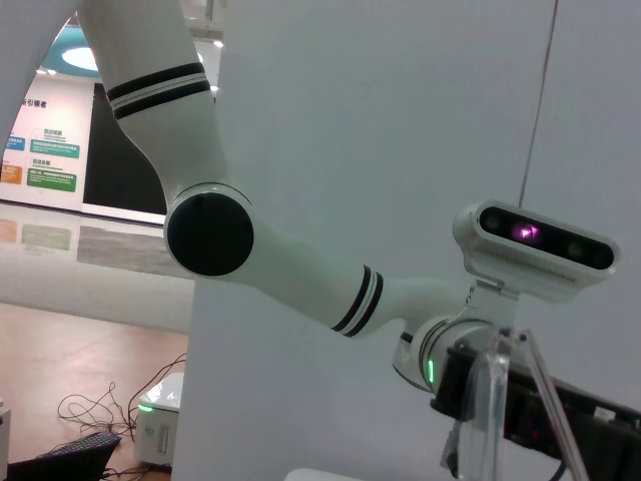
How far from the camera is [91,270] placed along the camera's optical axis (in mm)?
3339

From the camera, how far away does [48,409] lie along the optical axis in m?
2.35

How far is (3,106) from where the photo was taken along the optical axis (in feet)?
0.99

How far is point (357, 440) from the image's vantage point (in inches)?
29.66

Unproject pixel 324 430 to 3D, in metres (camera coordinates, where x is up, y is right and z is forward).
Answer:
(-0.235, -0.005, 0.761)

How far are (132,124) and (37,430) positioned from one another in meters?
2.22

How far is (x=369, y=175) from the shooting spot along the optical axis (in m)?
0.72

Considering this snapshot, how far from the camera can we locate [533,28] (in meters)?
0.68

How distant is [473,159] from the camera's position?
70.6 centimetres

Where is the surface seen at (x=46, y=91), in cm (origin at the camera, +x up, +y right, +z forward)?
(104.8, -195.0, 425.1)

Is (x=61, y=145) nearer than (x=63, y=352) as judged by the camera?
No

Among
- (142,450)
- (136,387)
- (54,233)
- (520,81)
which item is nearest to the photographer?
(520,81)

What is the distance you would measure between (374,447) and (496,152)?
0.38 meters

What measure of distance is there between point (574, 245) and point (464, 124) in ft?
1.17

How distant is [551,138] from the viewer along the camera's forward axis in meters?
0.69

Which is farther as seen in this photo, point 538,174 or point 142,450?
point 142,450

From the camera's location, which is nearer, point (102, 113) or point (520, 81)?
point (520, 81)

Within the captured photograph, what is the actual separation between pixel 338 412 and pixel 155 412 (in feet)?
3.73

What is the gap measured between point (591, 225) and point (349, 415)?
363 millimetres

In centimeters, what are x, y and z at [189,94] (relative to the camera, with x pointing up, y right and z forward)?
(9.7, -9.1, 40.1)

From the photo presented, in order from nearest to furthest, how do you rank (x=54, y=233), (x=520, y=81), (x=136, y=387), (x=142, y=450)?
(x=520, y=81) < (x=142, y=450) < (x=136, y=387) < (x=54, y=233)

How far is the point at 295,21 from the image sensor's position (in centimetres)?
71.4

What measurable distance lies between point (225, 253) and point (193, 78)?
11.7 cm
